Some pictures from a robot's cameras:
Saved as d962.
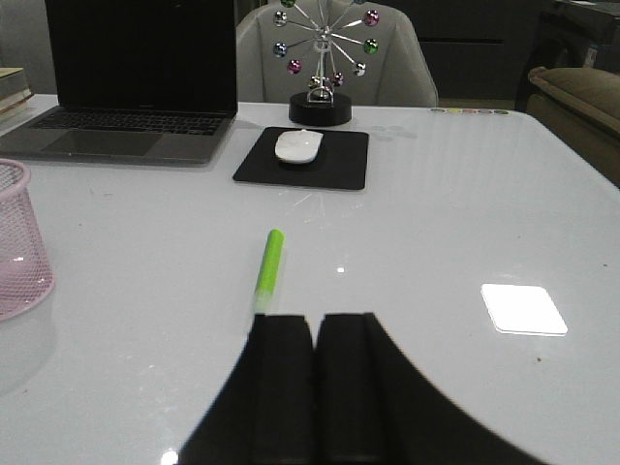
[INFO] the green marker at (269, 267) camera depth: 40.9 cm.
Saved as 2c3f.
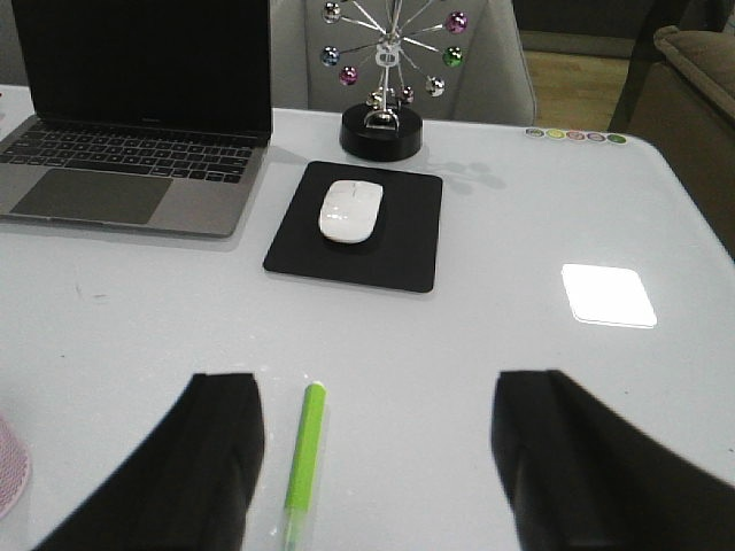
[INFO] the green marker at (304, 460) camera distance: 37.9 cm.
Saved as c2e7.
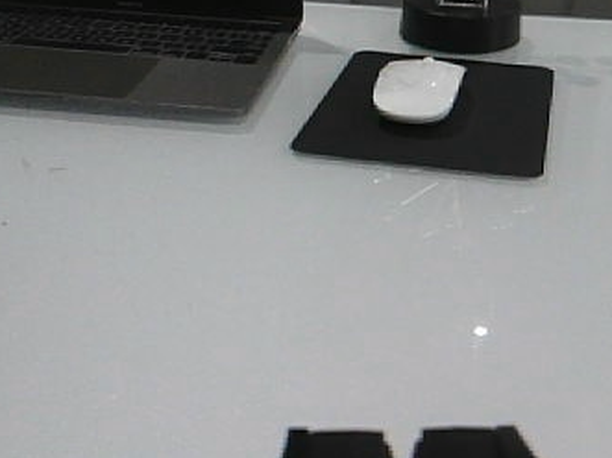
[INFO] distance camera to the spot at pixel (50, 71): 69.2 cm.
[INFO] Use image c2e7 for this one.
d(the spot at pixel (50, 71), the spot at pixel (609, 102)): 41.4 cm.
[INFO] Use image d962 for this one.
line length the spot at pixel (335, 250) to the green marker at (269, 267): 7.8 cm.
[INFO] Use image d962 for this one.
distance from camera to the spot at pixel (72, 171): 60.1 cm.
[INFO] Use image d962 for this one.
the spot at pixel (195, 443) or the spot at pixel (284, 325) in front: The spot at pixel (195, 443).
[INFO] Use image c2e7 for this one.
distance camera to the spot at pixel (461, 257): 47.7 cm.
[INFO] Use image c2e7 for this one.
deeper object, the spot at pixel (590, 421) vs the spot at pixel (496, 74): The spot at pixel (496, 74).
